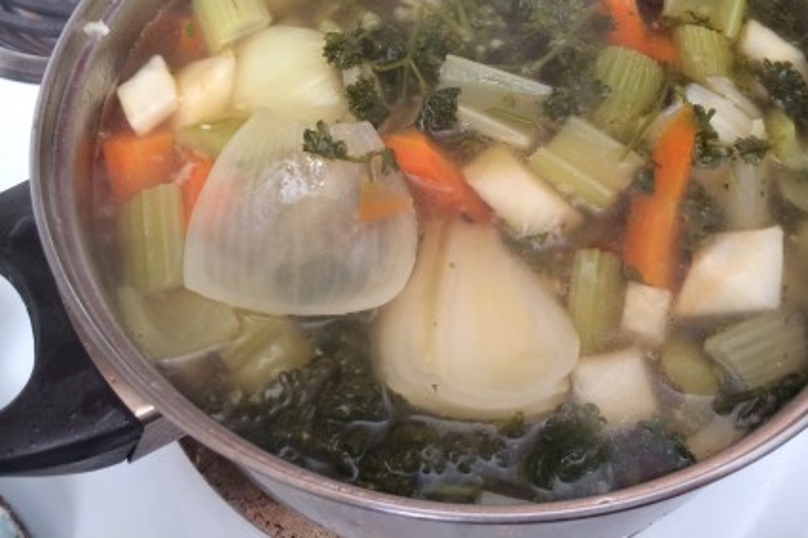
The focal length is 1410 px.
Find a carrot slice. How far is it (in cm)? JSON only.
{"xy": [662, 207], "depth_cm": 46.8}
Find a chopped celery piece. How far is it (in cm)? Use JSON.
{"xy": [175, 322], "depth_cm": 44.0}
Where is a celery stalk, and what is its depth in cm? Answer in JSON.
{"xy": [585, 163], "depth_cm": 47.4}
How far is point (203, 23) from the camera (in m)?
0.510
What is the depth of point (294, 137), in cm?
46.3
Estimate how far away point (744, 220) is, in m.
0.469
